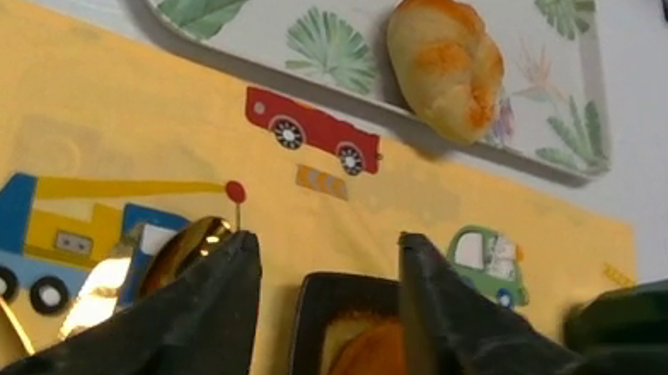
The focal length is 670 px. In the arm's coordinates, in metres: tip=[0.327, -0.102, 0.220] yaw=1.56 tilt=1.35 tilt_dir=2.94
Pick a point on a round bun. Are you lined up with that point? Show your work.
Round bun: pixel (450, 67)
Going straight down, the gripper lands at: (48, 344)
Gap right in the image ≈ 0.197 m
Gap up in the image ≈ 0.185 m
Image right, in the arm's axes = (cos(yaw), sin(yaw)) = (cos(1.56), sin(1.56)) = (0.011, 1.000)
Image up, in the arm's axes = (-sin(yaw), cos(yaw)) = (-1.000, 0.011)
Move = gap right * image right + gap up * image up = 0.197 * (0.011, 1.000) + 0.185 * (-1.000, 0.011) = (-0.183, 0.199) m
Goal = tip + move = (0.327, -0.102) + (-0.183, 0.199) = (0.144, 0.097) m
Length of the move = sqrt((-0.183)^2 + 0.199^2) = 0.270 m
Lined up (within 0.02 m)? 0.270 >= 0.02, so no
